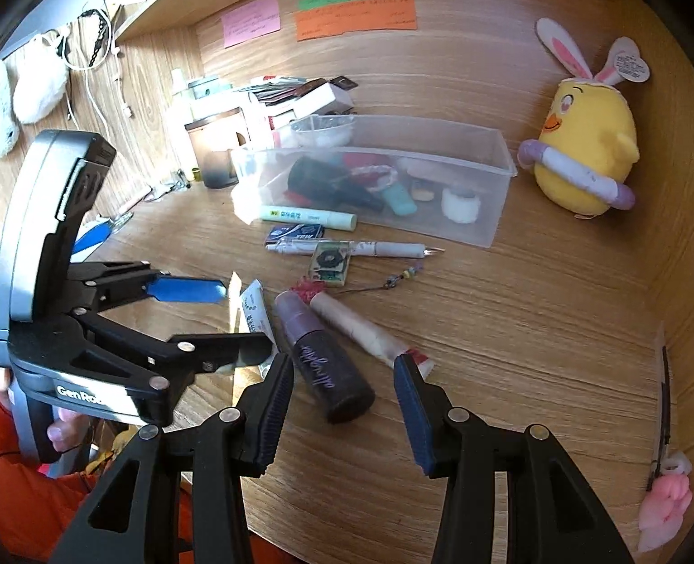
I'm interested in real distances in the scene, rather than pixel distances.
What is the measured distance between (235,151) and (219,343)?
0.210m

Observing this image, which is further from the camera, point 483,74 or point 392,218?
point 483,74

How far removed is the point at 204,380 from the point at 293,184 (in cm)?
18.8

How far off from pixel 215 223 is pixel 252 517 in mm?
295

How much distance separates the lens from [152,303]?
210mm

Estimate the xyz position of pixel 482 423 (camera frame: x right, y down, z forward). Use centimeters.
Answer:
(4.0, 4.1, 6.8)

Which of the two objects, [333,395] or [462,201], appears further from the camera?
[462,201]

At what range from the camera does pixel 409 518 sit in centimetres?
8.9

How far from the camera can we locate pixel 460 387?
13.5 centimetres

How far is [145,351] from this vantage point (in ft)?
0.285

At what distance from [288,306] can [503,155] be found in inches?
8.36

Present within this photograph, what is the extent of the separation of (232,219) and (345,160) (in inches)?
6.26

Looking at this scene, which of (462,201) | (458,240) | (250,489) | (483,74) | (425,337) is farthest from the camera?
(483,74)

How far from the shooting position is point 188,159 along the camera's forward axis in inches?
16.04

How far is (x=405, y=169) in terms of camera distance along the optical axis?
0.656ft

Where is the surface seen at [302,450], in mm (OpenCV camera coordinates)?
(-21, 83, 119)

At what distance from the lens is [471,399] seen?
129 millimetres

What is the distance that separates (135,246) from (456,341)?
38.5 centimetres

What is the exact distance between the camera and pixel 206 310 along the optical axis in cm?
19.7

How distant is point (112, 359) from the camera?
0.074 metres

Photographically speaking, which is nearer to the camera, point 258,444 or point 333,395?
point 258,444

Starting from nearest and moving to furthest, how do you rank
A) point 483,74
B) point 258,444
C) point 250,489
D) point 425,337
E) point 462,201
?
1. point 258,444
2. point 250,489
3. point 425,337
4. point 462,201
5. point 483,74

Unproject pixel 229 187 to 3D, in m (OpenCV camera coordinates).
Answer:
(-0.175, -0.144, 0.379)
